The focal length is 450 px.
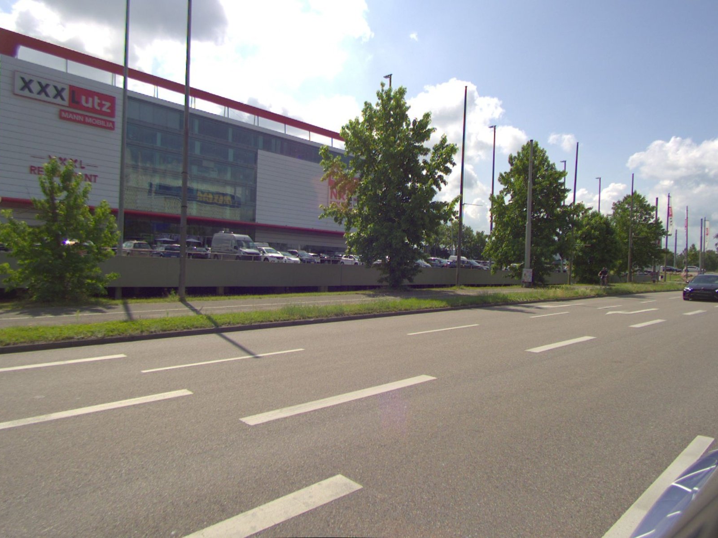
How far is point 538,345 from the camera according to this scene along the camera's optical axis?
8830 millimetres

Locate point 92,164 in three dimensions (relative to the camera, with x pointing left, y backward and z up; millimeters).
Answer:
(39281, -62883, 14828)

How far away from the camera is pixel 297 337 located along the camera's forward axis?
364 inches

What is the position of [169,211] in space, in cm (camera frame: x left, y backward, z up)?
(3124, -7146, 906)

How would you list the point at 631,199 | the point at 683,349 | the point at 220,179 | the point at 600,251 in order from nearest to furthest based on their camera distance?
the point at 683,349 < the point at 600,251 < the point at 631,199 < the point at 220,179

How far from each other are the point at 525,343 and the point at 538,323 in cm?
369

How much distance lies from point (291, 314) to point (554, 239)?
2709cm

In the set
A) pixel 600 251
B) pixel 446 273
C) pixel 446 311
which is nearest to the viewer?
pixel 446 311

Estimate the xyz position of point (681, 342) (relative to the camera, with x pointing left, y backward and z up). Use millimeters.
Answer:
(-6597, -9655, -1445)

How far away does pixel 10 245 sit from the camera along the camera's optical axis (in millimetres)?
11469

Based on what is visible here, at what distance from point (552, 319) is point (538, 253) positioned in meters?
20.0

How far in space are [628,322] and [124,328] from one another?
13.1 m

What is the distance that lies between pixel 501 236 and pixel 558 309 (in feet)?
60.7

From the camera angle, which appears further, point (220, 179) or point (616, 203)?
point (220, 179)

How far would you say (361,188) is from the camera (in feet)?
75.3

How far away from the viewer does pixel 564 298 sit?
2295 cm

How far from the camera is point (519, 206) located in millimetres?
33429

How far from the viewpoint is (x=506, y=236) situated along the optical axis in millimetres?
34598

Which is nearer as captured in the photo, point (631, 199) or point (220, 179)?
point (631, 199)

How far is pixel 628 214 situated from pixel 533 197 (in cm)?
2760

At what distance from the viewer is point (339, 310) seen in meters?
12.8

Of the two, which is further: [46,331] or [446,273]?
[446,273]

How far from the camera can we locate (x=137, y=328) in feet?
29.4
